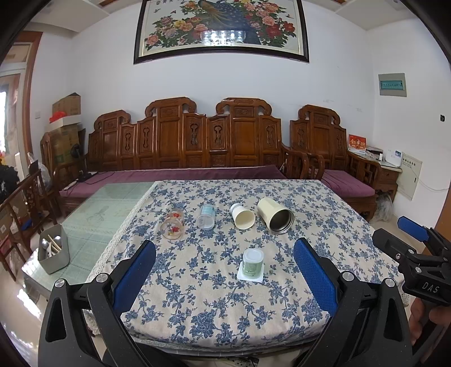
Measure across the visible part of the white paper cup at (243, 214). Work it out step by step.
True size ≈ 7.2 cm
Endpoints: (232, 219), (253, 211)
Size in pixels = sqrt((253 - 232)^2 + (219 - 211)^2) = 22 px
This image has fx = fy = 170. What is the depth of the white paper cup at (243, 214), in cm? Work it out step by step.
Depth = focal length * true size / size in pixels = 170 * 7.2 / 22 = 55.6 cm
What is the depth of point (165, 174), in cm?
141.1
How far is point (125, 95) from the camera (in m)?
1.410
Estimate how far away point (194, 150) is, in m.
1.556
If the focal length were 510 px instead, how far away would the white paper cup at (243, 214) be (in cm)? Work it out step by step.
Depth = focal length * true size / size in pixels = 510 * 7.2 / 22 = 166.9 cm
